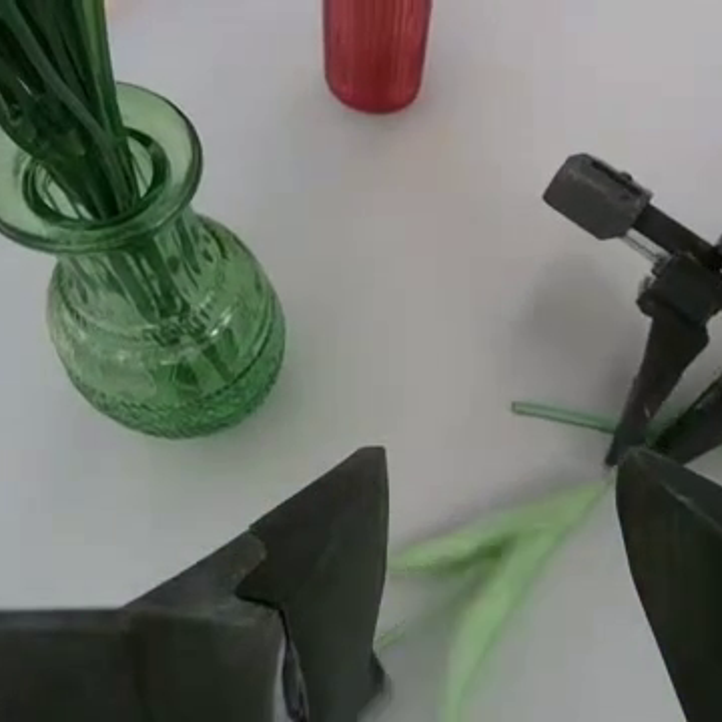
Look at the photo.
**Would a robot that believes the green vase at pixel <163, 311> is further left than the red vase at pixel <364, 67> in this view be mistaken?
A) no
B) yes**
A)

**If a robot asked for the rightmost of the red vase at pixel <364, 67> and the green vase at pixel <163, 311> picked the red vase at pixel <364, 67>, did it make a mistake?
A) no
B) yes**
A)

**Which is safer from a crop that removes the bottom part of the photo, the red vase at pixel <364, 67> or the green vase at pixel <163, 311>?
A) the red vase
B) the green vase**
A)

